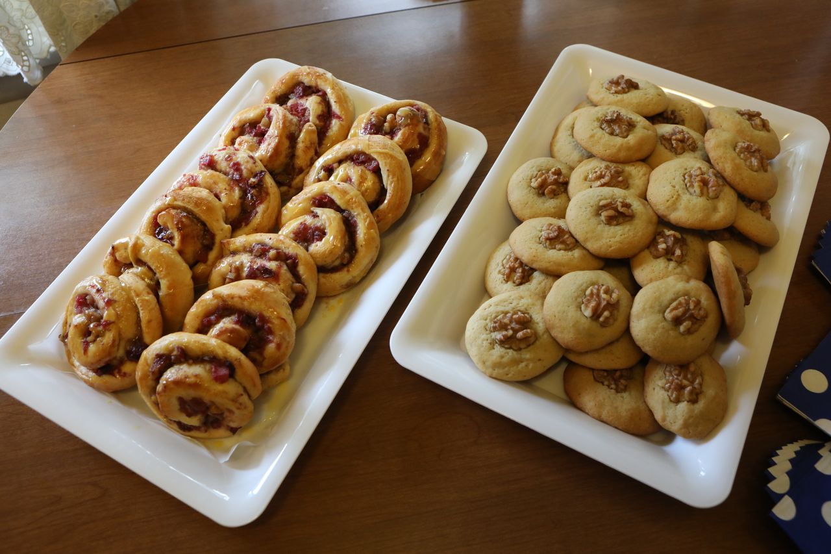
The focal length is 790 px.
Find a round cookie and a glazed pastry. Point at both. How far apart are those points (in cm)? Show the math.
Round cookie: pixel (511, 338), depth ≈ 51.7 cm
Glazed pastry: pixel (198, 384), depth ≈ 49.7 cm
Gap across the image ≈ 20.2 cm
Depth gap = 51.7 - 49.7 = 2.0 cm
Distance = √(gap across the image² + depth gap²) = √(20.2² + 2.0²) = 20.3 cm
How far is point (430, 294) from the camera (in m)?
0.546
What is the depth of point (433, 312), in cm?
54.6
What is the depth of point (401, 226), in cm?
63.5
